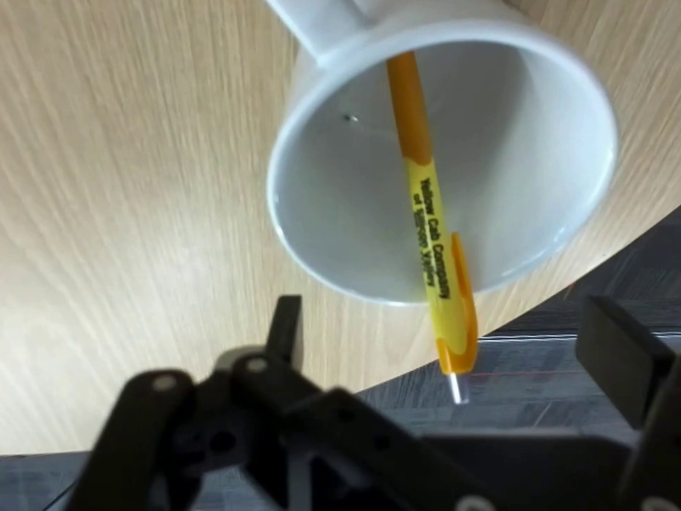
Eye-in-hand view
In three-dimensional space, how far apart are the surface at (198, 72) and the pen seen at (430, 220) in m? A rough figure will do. 0.11 m
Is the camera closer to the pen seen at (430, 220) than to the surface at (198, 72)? Yep
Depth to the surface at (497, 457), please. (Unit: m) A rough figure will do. 0.09 m
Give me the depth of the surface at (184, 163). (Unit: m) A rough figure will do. 0.24 m
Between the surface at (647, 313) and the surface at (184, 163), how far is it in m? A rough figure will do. 1.79 m
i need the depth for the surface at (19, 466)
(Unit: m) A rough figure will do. 2.01 m
